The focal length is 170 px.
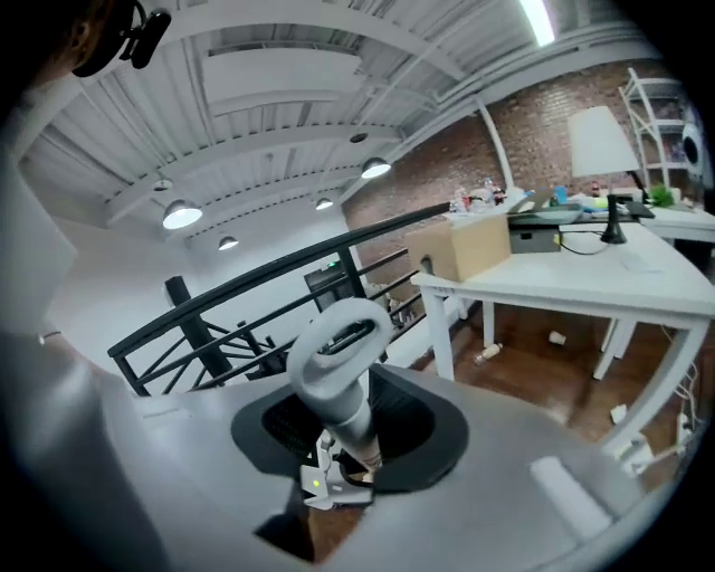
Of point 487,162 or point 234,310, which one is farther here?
point 234,310

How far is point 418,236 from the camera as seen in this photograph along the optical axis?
502 mm

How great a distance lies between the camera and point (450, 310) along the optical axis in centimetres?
132.8

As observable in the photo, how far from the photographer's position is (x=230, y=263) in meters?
4.785

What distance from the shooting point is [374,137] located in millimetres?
2722

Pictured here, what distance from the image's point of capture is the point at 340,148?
10.683 feet

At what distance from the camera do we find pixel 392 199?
4.259 metres

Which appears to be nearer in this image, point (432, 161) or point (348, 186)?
point (432, 161)

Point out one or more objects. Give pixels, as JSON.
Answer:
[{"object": "grey loop-ended handle", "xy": [334, 359]}]

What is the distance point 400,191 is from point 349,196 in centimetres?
250.2

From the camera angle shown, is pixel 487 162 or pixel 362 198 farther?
pixel 362 198

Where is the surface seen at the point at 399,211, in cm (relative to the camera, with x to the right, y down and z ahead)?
(123.7, -192.2, 425.7)

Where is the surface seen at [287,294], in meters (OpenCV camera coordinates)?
(-2.340, 0.406, 5.770)

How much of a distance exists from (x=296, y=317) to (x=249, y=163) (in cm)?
492.3

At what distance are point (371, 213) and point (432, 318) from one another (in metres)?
5.296

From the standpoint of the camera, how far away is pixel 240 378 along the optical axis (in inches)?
62.80

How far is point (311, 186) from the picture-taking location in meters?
4.230

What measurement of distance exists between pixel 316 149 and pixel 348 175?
175.7cm
